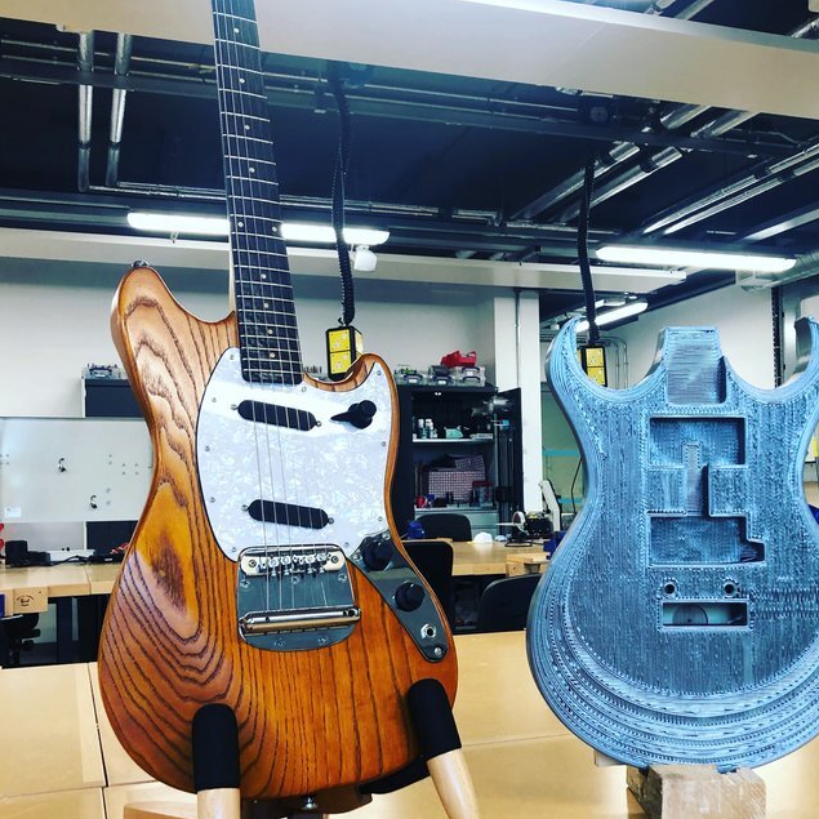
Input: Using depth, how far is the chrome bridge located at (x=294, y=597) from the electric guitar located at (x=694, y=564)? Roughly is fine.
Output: About 369 millimeters apart.
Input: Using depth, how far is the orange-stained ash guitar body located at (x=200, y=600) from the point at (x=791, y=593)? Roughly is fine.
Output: About 531 millimeters apart.
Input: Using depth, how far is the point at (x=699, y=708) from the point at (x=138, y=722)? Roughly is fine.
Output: About 492 millimeters apart.
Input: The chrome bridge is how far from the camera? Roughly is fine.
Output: The depth is 1106 millimeters.
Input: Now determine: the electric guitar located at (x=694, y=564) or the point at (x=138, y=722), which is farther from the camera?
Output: Farther: the electric guitar located at (x=694, y=564)
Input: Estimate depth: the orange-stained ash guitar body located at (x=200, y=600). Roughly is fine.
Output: The depth is 1078 millimeters.
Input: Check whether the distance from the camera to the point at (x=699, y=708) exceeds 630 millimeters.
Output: yes
